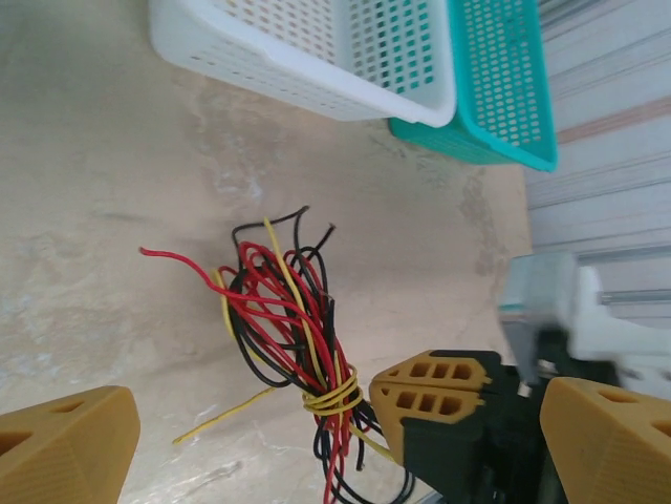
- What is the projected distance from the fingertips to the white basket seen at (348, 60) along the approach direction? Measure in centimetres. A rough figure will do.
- About 38 centimetres, forward only.
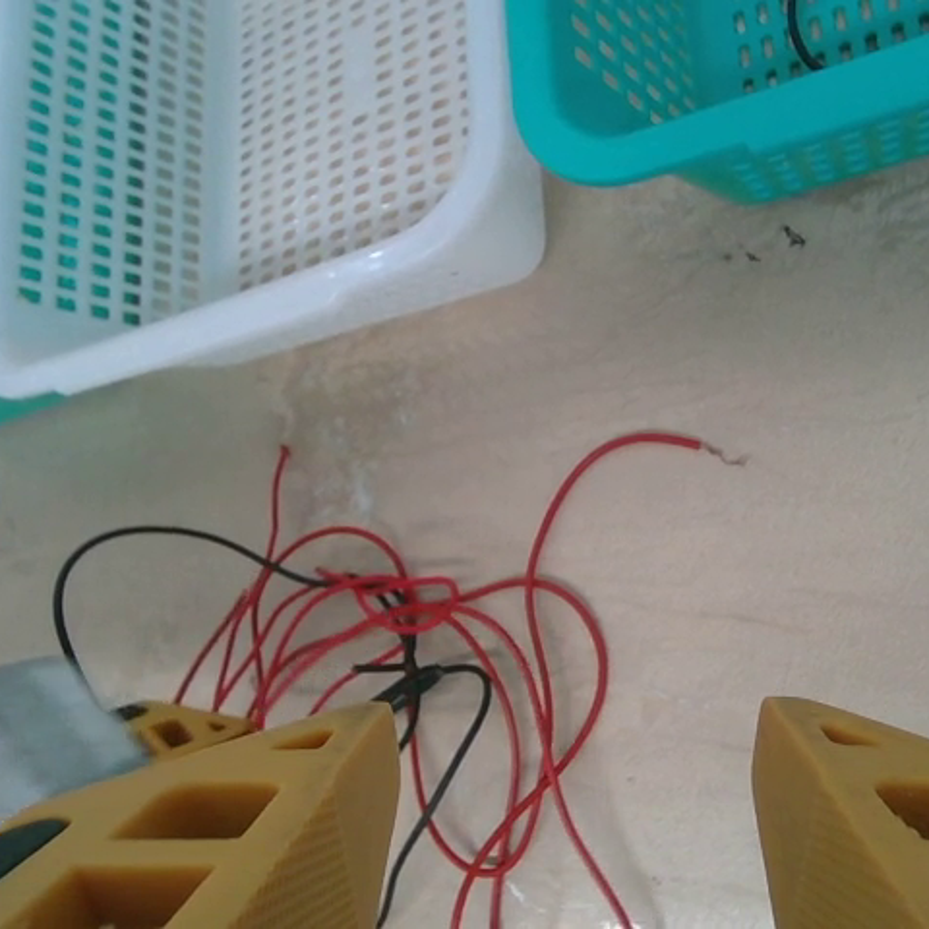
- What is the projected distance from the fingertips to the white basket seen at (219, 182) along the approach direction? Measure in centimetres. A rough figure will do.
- About 36 centimetres, forward only.
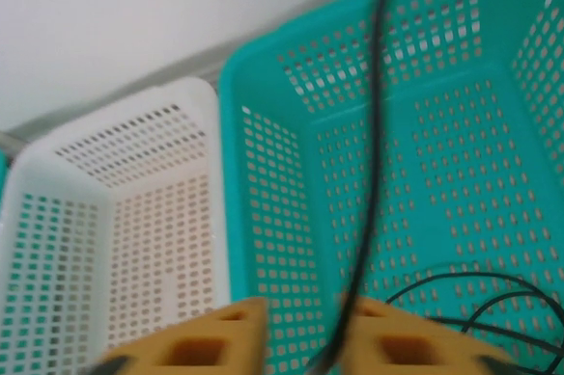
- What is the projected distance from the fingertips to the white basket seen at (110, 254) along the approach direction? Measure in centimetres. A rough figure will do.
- About 28 centimetres, forward only.
